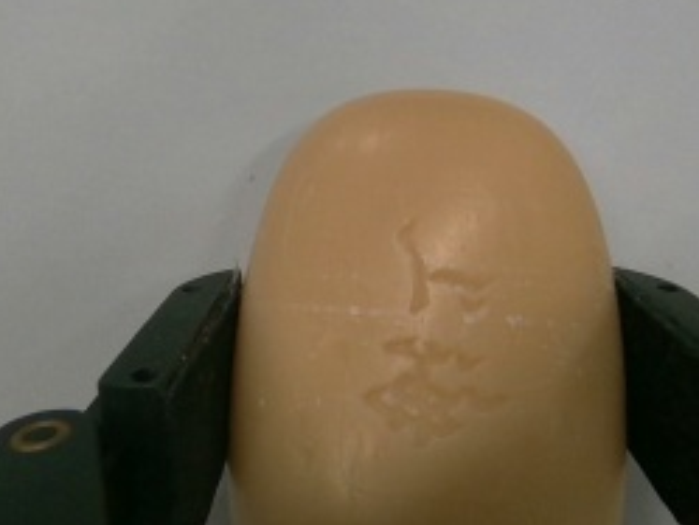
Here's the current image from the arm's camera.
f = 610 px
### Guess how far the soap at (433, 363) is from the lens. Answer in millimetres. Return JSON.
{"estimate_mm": 71}

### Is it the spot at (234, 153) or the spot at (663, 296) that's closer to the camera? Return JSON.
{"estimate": "spot at (663, 296)"}

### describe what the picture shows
A tan, soap-like object with worn markings pressed into its surface sits between two dark gripper fingers against a plain grey background.

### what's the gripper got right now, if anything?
It has a smooth tan object, which looks like a bar of soap, between its two dark fingers.

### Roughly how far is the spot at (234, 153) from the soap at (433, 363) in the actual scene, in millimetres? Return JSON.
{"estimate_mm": 70}

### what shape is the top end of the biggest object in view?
It's rounded, like a smooth dome.

